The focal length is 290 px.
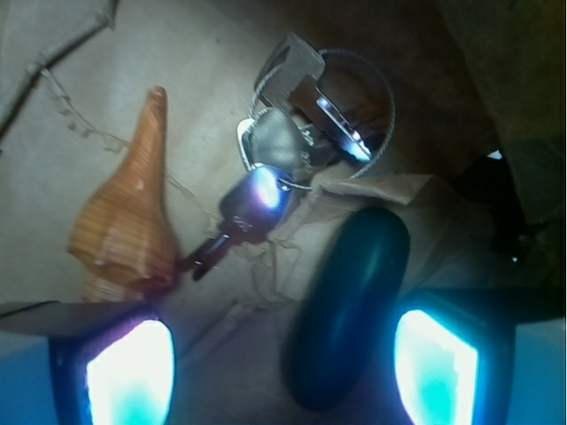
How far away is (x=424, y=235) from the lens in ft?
0.339

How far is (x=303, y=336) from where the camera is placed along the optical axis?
9.9 centimetres

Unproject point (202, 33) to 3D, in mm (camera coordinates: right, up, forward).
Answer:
(-25, 68, 105)

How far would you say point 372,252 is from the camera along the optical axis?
0.092 m

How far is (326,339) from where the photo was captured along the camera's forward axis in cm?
9.2

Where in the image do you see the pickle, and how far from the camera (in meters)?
[349,305], 0.091 meters

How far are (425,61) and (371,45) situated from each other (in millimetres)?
20

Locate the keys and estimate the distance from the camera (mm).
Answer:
[298, 142], 102 mm

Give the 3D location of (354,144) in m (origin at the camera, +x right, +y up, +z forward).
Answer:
(0.030, 0.025, 0.100)

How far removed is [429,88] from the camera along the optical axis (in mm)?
103

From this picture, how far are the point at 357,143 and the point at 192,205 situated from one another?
2.44 inches

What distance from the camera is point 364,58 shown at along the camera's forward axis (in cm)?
10.3

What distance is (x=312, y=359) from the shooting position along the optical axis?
9.4cm

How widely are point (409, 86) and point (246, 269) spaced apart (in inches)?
3.54

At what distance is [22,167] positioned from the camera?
9.8cm

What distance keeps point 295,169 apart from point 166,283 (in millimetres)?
57

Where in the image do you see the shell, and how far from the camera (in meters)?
(120, 231), 0.081 meters
